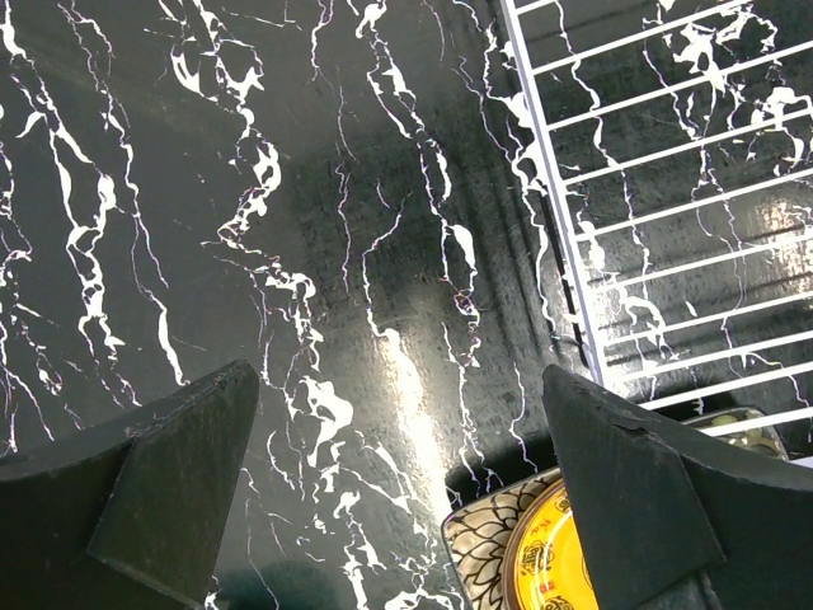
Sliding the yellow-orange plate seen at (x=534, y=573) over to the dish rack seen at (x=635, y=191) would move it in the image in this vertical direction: up.
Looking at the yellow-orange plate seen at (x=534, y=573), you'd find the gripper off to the left in this shot.
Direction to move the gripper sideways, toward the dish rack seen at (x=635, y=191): right.
